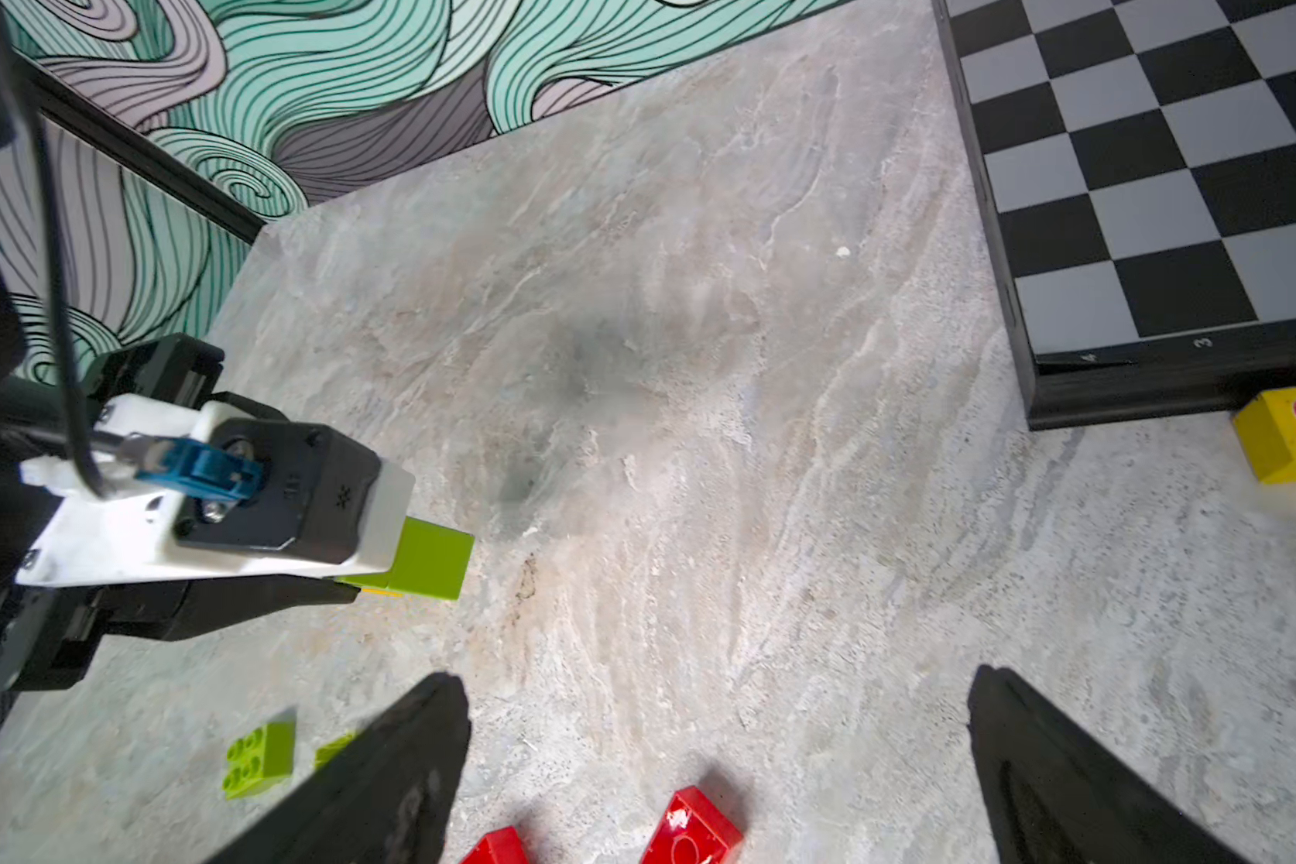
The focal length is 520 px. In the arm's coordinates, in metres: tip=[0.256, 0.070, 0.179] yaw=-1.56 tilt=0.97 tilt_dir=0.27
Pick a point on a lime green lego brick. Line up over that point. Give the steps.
Lime green lego brick: at (262, 756)
Going straight down, the gripper lands at: (846, 689)
Offset right in the picture ≈ -0.373 m
Offset up in the picture ≈ -0.041 m
Picture right, in the arm's axes = (cos(yaw), sin(yaw)) = (cos(-1.56), sin(-1.56)) = (0.011, -1.000)
Picture up, in the arm's axes = (-sin(yaw), cos(yaw)) = (1.000, 0.011)
Move = offset right × picture right + offset up × picture up = -0.373 × (0.011, -1.000) + (-0.041) × (1.000, 0.011) = (-0.045, 0.373) m
Target = tip + move = (0.256, 0.070) + (-0.045, 0.373) = (0.211, 0.443) m
Distance to move = √((-0.045)² + 0.373²) = 0.376 m
Lined up before the move (within 0.02 m)? 0.376 ≥ 0.02, so no
